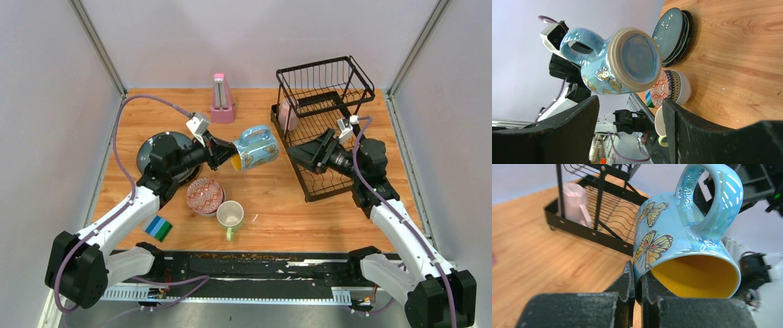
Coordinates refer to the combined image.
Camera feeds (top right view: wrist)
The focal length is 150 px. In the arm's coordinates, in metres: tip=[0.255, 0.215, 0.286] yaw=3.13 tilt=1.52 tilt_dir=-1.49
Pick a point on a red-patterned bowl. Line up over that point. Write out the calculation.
Red-patterned bowl: pixel (659, 91)
Going straight down, the gripper lands at: (777, 130)
Error right in the picture: about -0.193 m
Error up in the picture: about 0.150 m
Picture right, in the arm's axes = (cos(yaw), sin(yaw)) = (cos(3.13), sin(3.13)) = (-1.000, 0.012)
Picture up, in the arm's axes = (-sin(yaw), cos(yaw)) = (-0.012, -1.000)
Move = error right * picture right + error up * picture up = -0.193 * (-1.000, 0.012) + 0.150 * (-0.012, -1.000) = (0.191, -0.152) m
New position = tip + move = (0.255, 0.215) + (0.191, -0.152) = (0.446, 0.063) m
Distance to move = sqrt(0.191^2 + (-0.152)^2) = 0.244 m
Lined up already (within 0.02 m)? 0.244 >= 0.02, so no
